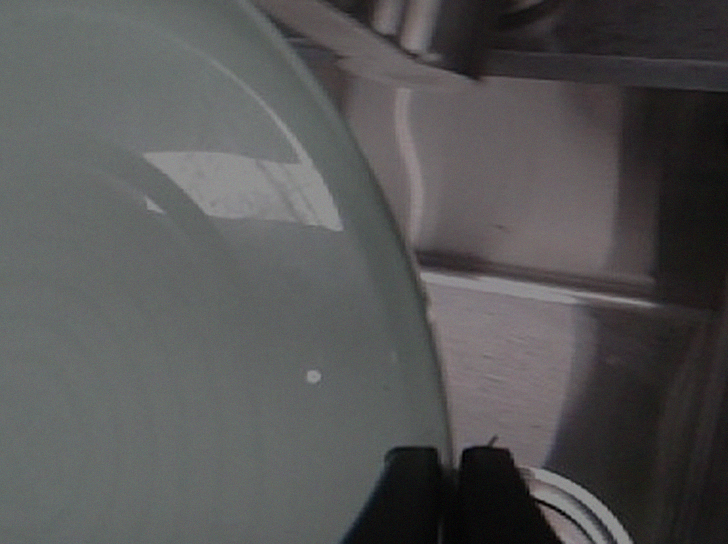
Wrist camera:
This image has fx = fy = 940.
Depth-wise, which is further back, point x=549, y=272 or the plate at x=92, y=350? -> point x=549, y=272
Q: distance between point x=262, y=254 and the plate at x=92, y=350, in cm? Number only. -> 3.7
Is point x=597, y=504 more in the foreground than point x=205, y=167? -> no
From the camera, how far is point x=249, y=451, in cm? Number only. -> 15.7
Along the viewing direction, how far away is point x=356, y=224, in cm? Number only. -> 14.8
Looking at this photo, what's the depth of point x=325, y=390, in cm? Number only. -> 15.1
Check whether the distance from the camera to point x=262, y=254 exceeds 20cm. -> no
